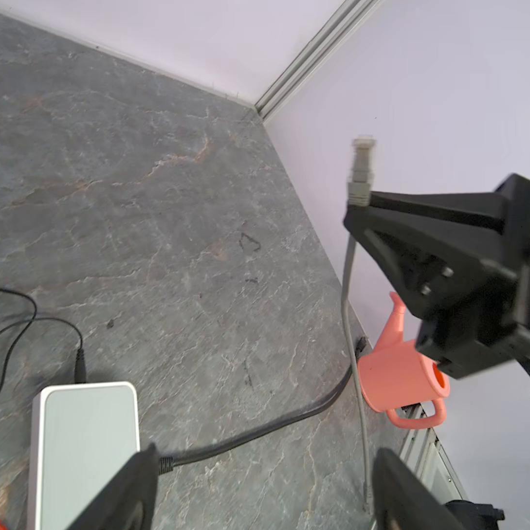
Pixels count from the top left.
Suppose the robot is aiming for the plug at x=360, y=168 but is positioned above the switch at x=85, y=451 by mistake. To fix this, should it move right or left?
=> right
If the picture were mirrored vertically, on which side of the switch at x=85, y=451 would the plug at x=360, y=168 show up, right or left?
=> right
